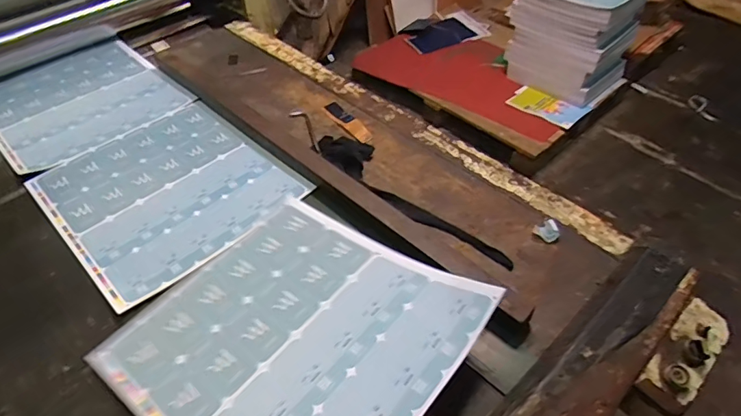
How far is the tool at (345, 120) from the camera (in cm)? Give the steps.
Edge pixels: (325, 105), (372, 143)
Real span across the line of sight ~ 12.4 cm
Span in pixels = sqrt((372 - 325)**2 + (143 - 105)**2) = 60 px
Focal length ~ 480 px
Distance = focal length * real span / span in pixels = 480 * 12.4 / 60 = 99.2 cm
